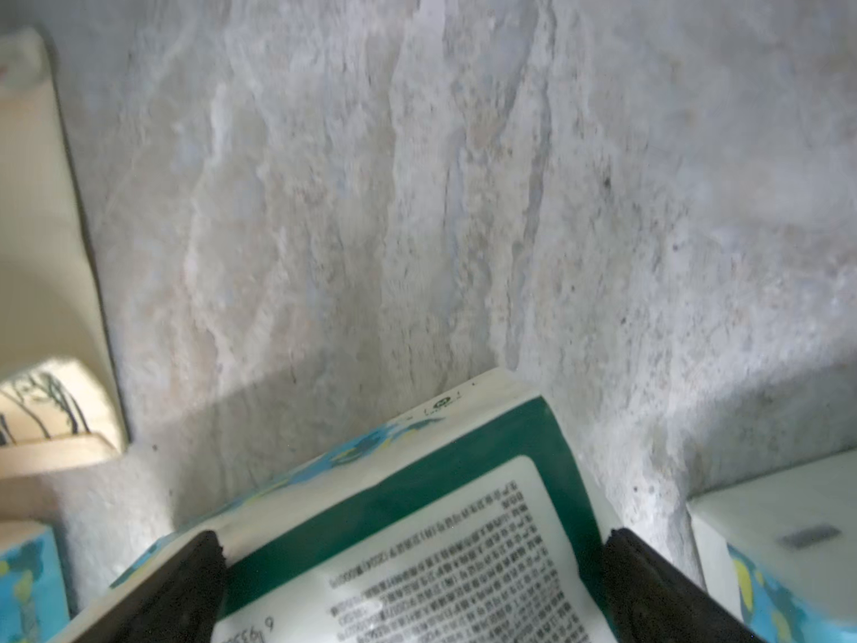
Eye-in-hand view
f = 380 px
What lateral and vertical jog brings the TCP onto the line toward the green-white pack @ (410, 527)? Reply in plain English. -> Move 1 millimeter to the right and 15 millimeters up to align with the green-white pack @ (410, 527).
